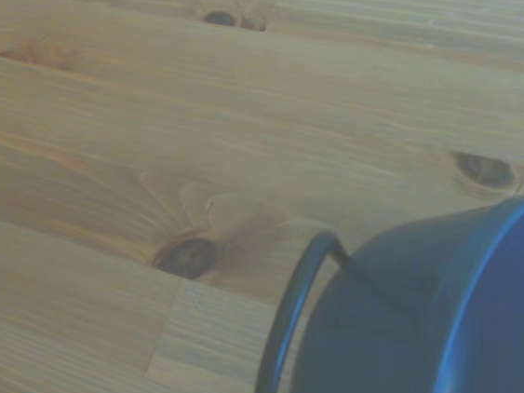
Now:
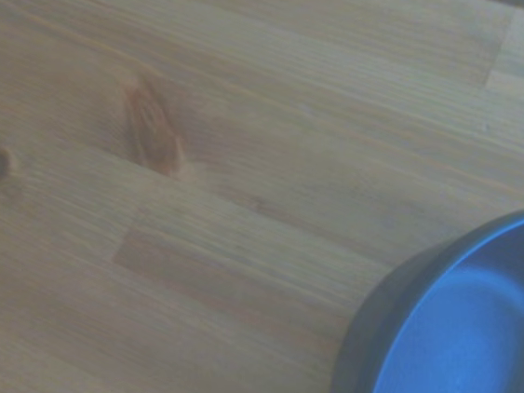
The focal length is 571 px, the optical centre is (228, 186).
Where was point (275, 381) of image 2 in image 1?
out of view
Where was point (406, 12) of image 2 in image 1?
[86, 283]
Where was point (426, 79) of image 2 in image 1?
[95, 361]
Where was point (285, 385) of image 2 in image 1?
out of view
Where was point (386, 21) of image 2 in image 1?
[67, 295]
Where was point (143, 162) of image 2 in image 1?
out of view
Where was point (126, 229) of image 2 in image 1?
out of view
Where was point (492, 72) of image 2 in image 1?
[155, 350]
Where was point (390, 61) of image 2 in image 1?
[65, 341]
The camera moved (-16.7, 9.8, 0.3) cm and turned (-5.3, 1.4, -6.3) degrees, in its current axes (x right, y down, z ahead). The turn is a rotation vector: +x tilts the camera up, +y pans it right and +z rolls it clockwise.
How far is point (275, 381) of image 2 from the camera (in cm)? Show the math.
Same point in image 1: out of view, so can't triangulate
Depth: about 23.6 cm
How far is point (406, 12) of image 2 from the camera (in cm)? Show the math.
Same point in image 1: (86, 283)
Lens distortion: small
Corrected for the turn = (86, 283) rotated by (5.3, -1.4, 6.3) degrees = (66, 213)
Disparity in x = 66 - 406 = -340 px
Pixels from centre = 66 - 228 = -162 px
Depth = (focal length * move right - pixels from centre * move ahead) / disparity = (571 * (-16.7) - (-162) * 0.3) / (-340) = (-9535.7 - (-48.6)) / (-340) = -9487.1 / (-340) = 27.9 cm
